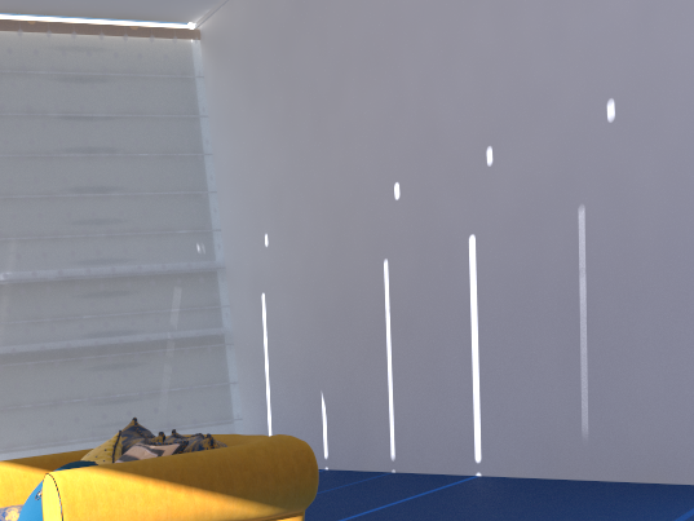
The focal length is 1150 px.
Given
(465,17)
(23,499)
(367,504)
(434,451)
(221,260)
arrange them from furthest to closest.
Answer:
1. (221,260)
2. (434,451)
3. (465,17)
4. (367,504)
5. (23,499)

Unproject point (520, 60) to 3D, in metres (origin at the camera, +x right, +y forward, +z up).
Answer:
(1.41, 9.49, 1.62)

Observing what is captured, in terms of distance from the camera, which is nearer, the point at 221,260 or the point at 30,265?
the point at 30,265

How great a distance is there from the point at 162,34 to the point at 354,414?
5.91 metres

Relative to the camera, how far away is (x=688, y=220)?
312 inches

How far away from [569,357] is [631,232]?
1221 millimetres

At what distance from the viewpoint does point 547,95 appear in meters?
9.20

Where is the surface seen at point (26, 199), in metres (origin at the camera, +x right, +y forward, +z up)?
(-3.86, 13.99, 0.72)

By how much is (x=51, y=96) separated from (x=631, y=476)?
353 inches

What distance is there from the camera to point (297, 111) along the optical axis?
13.0m

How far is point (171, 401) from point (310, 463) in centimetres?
1047

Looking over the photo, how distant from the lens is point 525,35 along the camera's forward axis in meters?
9.41

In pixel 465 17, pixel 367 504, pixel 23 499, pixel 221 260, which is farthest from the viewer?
pixel 221 260

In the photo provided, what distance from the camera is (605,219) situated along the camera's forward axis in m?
8.65

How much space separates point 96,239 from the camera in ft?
47.0

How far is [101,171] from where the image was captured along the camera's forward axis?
47.5ft

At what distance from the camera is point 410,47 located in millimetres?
10923

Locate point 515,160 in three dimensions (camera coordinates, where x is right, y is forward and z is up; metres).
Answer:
(1.39, 9.60, 0.82)

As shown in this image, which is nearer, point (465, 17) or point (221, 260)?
point (465, 17)

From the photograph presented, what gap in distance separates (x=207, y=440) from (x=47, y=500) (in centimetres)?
72

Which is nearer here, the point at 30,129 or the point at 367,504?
the point at 367,504

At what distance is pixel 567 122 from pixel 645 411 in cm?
232

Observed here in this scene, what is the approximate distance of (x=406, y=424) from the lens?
11313 millimetres
